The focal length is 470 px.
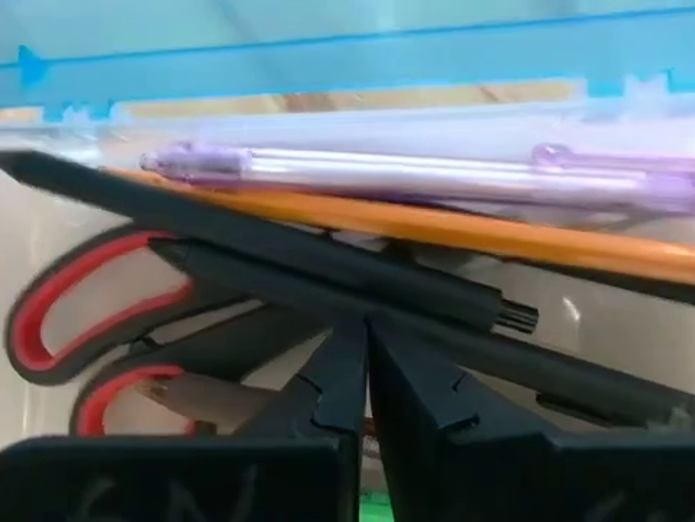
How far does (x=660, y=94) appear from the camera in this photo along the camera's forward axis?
111 millimetres

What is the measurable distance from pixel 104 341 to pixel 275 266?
0.203 feet

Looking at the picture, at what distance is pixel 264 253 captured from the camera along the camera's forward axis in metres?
0.11

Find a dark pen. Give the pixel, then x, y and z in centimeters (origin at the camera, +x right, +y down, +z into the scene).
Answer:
(275, 268), at (-1.7, 0.2, 11.2)

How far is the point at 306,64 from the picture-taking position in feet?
0.42

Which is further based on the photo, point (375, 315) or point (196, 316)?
point (196, 316)

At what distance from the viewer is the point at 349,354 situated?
0.269ft

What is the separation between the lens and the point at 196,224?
0.11 meters

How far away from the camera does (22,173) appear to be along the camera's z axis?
0.383ft

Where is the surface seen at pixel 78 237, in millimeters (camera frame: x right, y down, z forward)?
(-83, -7, 143)

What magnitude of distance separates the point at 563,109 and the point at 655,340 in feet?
0.19

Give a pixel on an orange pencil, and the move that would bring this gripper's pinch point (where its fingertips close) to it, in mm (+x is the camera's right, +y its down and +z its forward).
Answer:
[565, 248], offset (36, -21, -16)

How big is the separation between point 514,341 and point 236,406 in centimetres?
7.1

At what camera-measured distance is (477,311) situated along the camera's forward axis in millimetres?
105

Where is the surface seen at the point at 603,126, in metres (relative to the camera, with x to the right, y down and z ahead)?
(0.059, -0.031, 0.111)

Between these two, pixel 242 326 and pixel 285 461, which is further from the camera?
pixel 242 326

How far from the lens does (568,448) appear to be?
3.6cm

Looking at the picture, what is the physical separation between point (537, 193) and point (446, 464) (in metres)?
0.06

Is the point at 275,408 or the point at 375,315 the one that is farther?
the point at 375,315

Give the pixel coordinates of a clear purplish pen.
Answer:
(451, 166)
